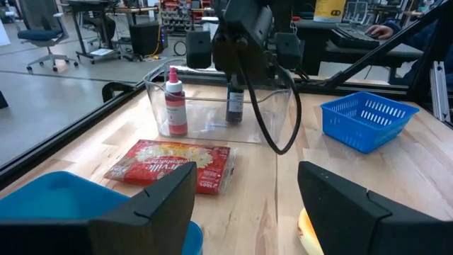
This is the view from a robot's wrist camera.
**If y coordinates were measured upward from the bottom edge of the photo, which of the red food packet at column 153, row 158 or the small bottle at column 175, row 99 would have the smaller y?**
The red food packet.

**If the image is read out row by row starting from the top, is the small bottle at column 175, row 99 reached before the red food packet at column 153, row 158?**
Yes.

